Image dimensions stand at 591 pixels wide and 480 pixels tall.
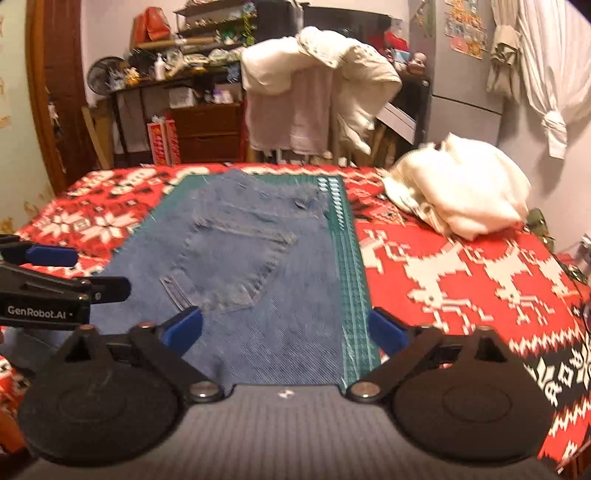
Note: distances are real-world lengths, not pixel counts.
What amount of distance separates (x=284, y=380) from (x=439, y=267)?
0.714 feet

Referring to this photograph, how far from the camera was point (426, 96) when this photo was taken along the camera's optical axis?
3.965 feet

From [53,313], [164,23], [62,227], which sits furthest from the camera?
[164,23]

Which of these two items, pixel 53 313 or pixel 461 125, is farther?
pixel 461 125

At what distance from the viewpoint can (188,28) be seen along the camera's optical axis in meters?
1.447

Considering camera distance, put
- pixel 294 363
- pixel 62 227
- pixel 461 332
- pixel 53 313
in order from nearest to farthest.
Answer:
pixel 53 313
pixel 294 363
pixel 461 332
pixel 62 227

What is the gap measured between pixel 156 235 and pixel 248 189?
13.9cm

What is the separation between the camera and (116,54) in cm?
160.0

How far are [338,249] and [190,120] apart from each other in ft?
5.582

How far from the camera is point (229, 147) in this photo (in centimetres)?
168.5

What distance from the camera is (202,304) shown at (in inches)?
8.69

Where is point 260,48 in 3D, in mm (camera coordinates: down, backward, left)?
(-604, -697, 75)

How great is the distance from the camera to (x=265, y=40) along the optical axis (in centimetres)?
125.1

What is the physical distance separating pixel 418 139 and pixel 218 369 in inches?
63.07

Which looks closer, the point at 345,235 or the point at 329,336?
the point at 329,336

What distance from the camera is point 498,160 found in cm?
28.4

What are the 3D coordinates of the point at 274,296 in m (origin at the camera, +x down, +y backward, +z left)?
(0.046, -0.229, 0.009)

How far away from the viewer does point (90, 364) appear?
0.053m

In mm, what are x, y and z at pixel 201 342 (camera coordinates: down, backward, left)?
(76, -193, 64)

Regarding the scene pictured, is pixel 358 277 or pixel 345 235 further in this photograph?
pixel 345 235

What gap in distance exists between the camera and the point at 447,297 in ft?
0.785

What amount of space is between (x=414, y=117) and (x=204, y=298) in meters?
1.606

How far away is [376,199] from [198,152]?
1.625 metres
